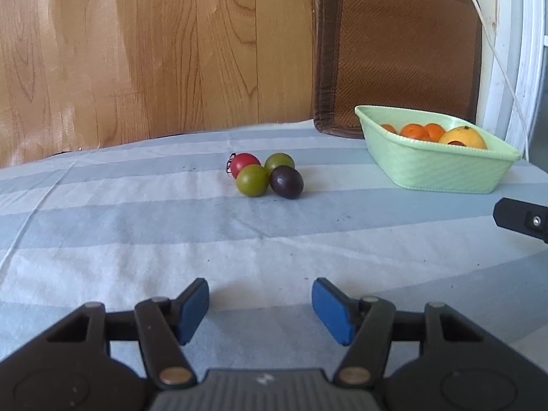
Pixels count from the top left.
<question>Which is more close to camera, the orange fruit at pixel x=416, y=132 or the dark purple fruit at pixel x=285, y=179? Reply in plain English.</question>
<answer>The dark purple fruit, by the look of it.</answer>
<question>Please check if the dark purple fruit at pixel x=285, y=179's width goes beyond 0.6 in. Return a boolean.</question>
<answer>True</answer>
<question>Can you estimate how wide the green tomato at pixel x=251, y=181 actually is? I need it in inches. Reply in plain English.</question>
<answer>Looks like 1.1 in.</answer>
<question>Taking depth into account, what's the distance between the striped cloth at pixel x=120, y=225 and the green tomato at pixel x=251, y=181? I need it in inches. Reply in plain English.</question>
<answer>About 4.5 in apart.</answer>
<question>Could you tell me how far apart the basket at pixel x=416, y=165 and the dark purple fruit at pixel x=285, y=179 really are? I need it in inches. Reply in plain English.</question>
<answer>It comes to 4.8 in.</answer>
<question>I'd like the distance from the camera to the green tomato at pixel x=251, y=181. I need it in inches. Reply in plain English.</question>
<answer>9.9 in.</answer>
